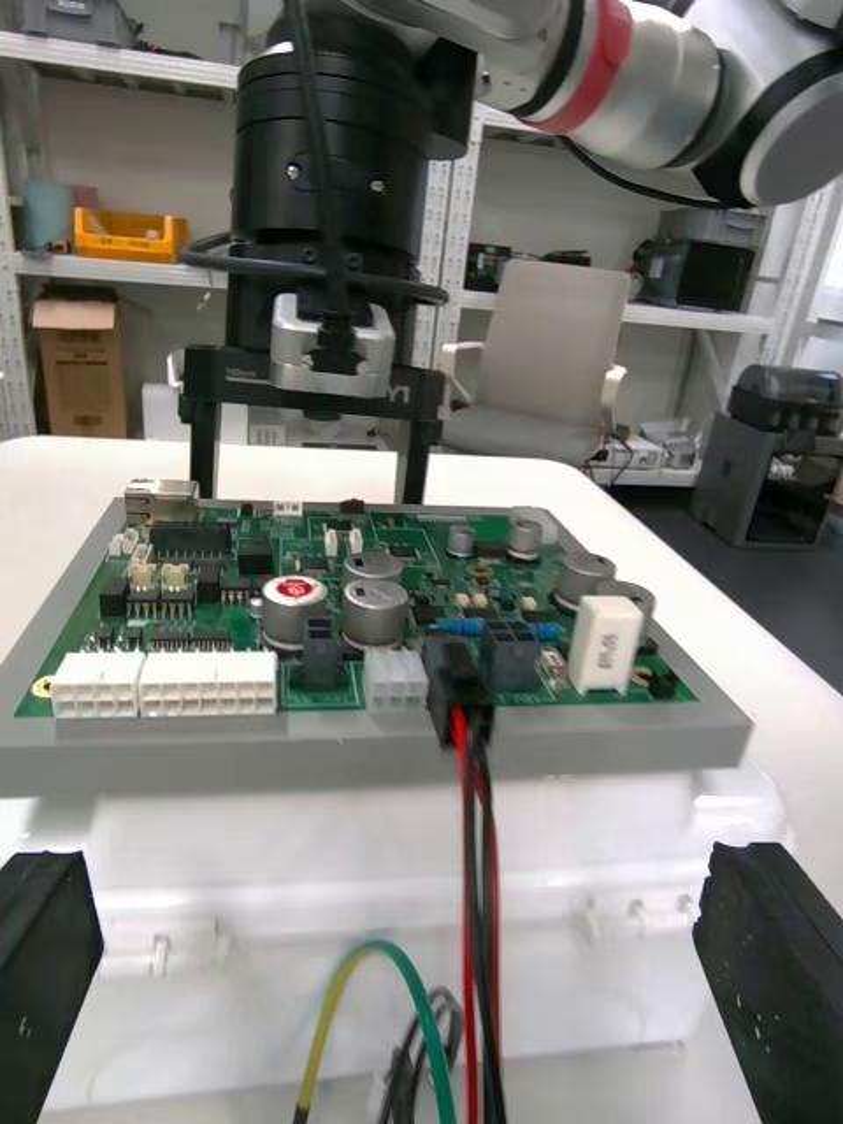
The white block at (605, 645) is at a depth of 18 centimeters.
